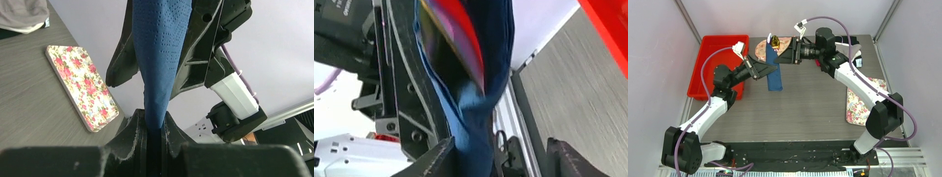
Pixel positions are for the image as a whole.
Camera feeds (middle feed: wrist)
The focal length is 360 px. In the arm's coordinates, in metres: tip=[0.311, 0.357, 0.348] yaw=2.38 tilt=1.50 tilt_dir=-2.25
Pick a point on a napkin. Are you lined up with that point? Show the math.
Napkin: pixel (476, 67)
Where the gripper would land if lowered vertically: (503, 146)
Offset right in the image ≈ 0.033 m (measured parallel to the ground, though from here the point appears left of the landing spot)
Offset up in the image ≈ 0.002 m
Image right, in the arm's axes = (cos(yaw), sin(yaw)) = (cos(2.38), sin(2.38)) = (-0.724, 0.690)
Image up, in the arm's axes = (-sin(yaw), cos(yaw)) = (-0.690, -0.724)
Move = offset right × image right + offset up × image up = 0.033 × (-0.724, 0.690) + 0.002 × (-0.690, -0.724) = (-0.025, 0.021) m
Goal = tip + move = (0.311, 0.357) + (-0.025, 0.021) = (0.286, 0.378) m
Distance to move = √((-0.025)² + 0.021²) = 0.033 m
Lined up (within 0.02 m)? 0.033 ≥ 0.02, so no
